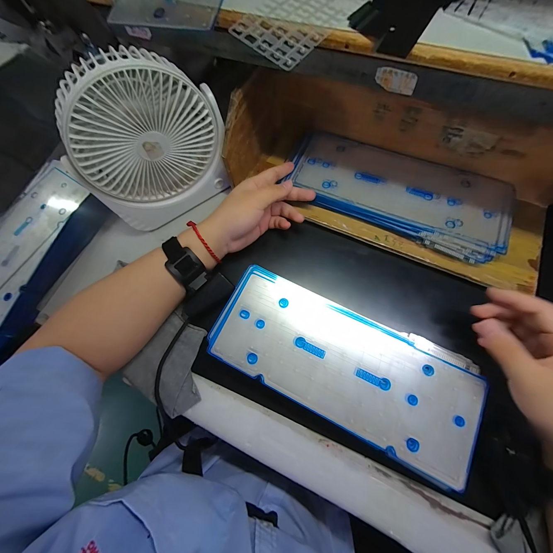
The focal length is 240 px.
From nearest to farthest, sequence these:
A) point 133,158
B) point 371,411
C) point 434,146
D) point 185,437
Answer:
point 371,411 → point 133,158 → point 434,146 → point 185,437

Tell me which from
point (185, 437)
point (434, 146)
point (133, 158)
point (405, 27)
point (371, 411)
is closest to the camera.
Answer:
point (405, 27)

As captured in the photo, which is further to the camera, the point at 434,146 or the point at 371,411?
the point at 434,146

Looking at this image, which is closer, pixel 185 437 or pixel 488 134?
pixel 488 134

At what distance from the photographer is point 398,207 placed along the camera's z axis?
1.063 ft

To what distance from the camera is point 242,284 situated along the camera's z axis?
306 millimetres

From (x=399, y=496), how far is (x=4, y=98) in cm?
85.3

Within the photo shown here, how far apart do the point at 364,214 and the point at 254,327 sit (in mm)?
215

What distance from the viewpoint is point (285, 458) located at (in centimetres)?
27.6

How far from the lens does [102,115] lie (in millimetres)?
242

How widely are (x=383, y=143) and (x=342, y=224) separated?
14.1 centimetres

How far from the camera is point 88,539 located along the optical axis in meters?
0.172

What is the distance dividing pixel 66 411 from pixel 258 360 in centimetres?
18.0

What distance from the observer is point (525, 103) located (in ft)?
0.621

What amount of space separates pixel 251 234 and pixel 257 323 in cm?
13.0

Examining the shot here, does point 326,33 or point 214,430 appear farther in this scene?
point 214,430

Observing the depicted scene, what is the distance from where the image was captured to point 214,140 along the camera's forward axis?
0.331 meters

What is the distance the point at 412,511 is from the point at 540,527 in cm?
11.2

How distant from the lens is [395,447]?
23.7cm

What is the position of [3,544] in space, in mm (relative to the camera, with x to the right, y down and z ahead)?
(-161, 158, 142)

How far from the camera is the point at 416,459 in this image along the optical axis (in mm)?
233

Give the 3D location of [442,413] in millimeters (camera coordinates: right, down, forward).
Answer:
(170, 140, 245)

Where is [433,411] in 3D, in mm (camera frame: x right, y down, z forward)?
(160, 138, 245)
